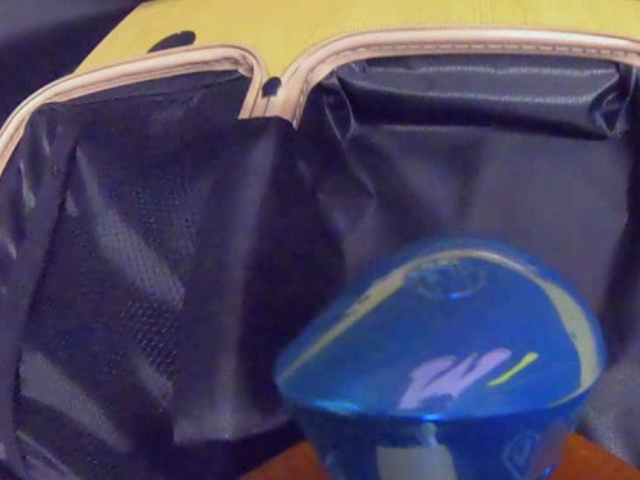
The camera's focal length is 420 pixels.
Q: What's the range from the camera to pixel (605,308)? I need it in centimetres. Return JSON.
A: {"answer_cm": 17.2}
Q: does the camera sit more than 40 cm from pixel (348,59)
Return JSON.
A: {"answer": false}
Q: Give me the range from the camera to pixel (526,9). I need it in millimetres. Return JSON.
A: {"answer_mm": 290}
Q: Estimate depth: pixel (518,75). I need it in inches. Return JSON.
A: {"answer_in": 7.9}
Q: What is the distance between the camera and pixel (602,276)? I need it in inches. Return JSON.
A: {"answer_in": 7.1}
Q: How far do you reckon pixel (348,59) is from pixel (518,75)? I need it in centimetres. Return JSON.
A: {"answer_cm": 10.1}
